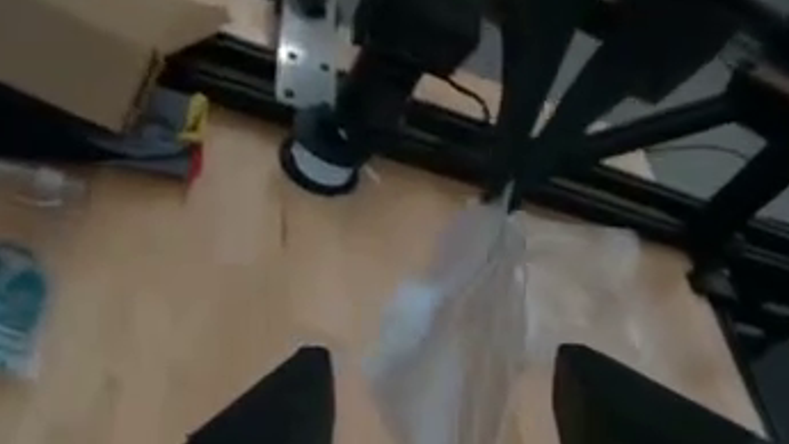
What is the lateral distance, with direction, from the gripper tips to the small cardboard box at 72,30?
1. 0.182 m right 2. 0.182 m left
2. 0.182 m left
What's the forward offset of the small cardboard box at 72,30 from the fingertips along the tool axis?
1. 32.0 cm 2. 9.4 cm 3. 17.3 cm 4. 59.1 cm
1. 32.0 cm
